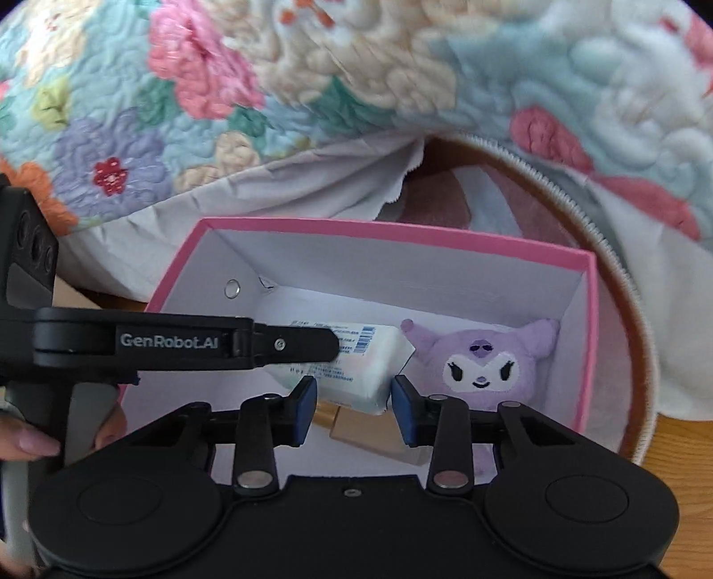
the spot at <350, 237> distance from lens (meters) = 0.199
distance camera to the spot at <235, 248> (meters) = 0.282
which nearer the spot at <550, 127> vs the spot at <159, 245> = spot at <550, 127>
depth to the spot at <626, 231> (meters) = 0.114
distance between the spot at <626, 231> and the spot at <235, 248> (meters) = 0.289
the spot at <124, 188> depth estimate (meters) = 0.272
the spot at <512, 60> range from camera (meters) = 0.082
